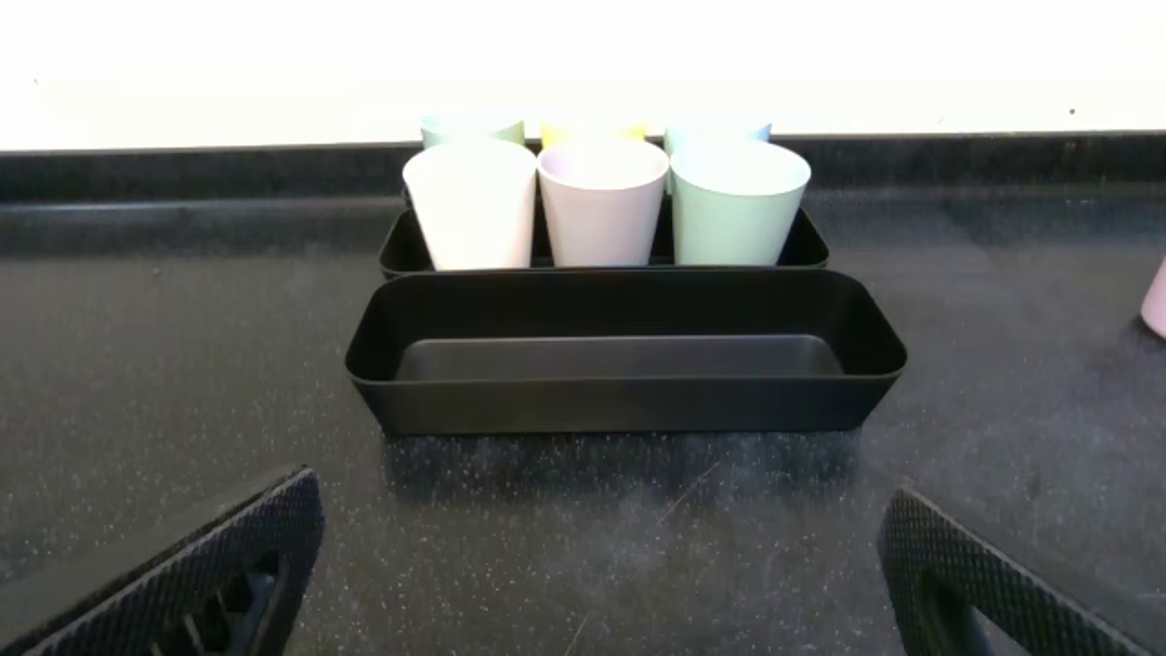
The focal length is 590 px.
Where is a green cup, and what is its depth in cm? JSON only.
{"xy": [751, 221], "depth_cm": 31.3}
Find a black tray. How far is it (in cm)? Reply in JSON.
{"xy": [678, 348], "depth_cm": 34.1}
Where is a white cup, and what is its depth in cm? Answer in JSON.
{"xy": [467, 179], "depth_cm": 35.3}
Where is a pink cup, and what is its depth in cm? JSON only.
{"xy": [1155, 299], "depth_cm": 35.1}
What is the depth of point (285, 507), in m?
0.087
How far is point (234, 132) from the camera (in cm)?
47.3
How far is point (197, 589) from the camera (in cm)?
6.8
